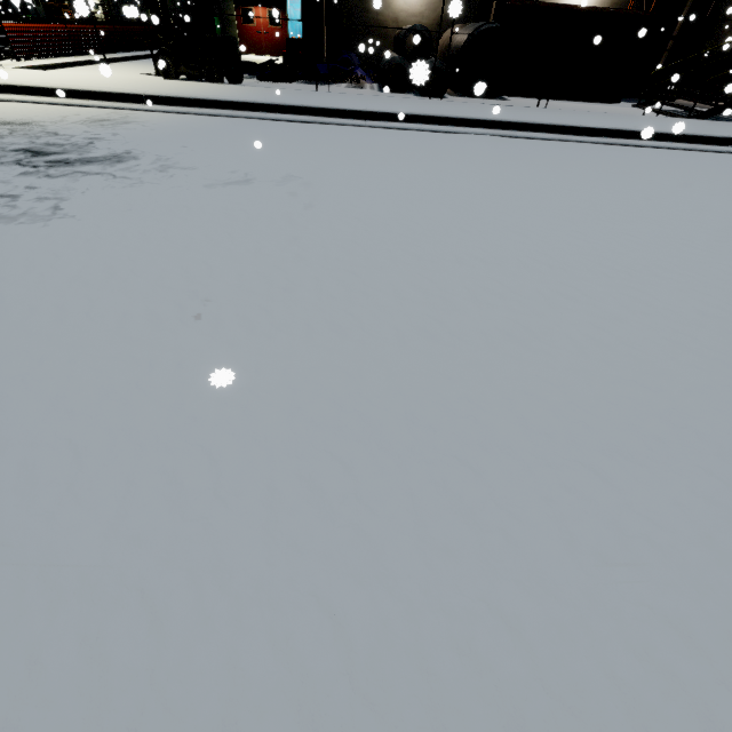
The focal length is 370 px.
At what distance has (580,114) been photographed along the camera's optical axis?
995cm

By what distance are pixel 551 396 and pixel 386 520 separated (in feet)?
4.34

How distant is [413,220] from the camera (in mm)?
4219

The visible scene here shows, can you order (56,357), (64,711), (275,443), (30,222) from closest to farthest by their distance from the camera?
(64,711) < (275,443) < (56,357) < (30,222)

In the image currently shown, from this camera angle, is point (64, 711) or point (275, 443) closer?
point (64, 711)

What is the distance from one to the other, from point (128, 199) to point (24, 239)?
1.22 meters

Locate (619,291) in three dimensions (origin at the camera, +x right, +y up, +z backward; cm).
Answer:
(227, 67, -328)

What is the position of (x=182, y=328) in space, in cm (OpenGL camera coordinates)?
(-125, 25, -250)

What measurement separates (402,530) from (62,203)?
4.91m

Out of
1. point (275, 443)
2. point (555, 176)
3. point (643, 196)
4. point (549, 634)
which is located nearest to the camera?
point (549, 634)

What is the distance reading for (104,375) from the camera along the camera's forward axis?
2135 millimetres

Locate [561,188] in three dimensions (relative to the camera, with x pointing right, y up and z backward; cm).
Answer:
(298, 271, -559)

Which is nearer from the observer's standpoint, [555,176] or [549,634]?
[549,634]

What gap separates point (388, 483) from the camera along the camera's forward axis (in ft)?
5.71

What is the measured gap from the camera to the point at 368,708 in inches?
45.3

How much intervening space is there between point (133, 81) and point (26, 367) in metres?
11.3

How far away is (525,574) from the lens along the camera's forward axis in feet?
4.85

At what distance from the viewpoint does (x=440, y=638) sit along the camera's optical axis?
131 cm

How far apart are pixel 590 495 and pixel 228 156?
258 inches

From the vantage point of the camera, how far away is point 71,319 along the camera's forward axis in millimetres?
2496

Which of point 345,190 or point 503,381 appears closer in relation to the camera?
point 503,381

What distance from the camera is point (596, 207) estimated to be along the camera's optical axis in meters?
4.97

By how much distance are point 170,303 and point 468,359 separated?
220 cm
